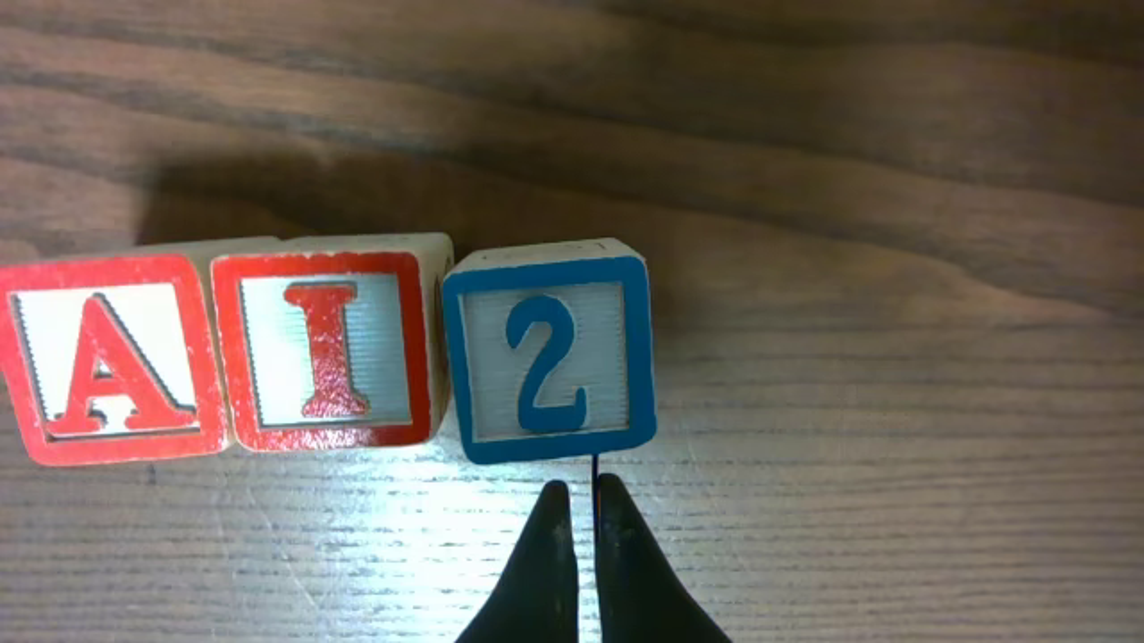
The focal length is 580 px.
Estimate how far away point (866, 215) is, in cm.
11.3
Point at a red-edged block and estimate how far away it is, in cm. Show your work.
Location: (328, 302)
Edge pixels: (222, 348), (440, 338)
Size in the image = √((440 - 222)² + (348 - 338)²) = 218 px
True size ≈ 3.1 cm
Distance from the camera = focal length · true size / size in the image = 580 · 3.1 / 218 = 8.2 cm
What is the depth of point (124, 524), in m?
0.12
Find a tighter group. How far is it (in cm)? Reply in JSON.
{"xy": [188, 347], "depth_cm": 8.2}
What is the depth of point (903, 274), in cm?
11.5
